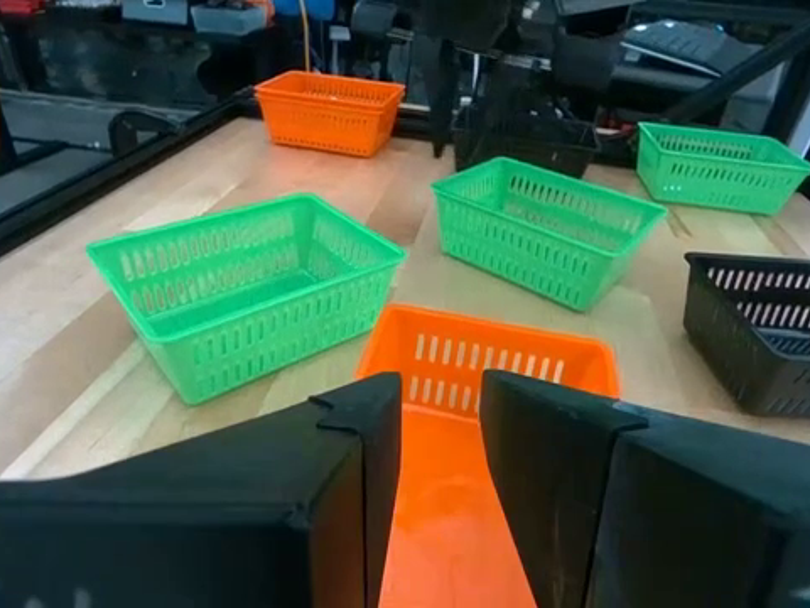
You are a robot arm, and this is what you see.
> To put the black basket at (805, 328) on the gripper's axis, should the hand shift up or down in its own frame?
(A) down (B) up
A
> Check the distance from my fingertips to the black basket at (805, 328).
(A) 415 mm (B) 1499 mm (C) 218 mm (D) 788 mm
A
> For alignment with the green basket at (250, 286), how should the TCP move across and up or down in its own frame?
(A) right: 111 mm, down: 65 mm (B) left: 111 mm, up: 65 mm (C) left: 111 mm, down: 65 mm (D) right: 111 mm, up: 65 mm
C
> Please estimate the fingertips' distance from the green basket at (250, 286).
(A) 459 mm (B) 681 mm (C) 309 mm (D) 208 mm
C
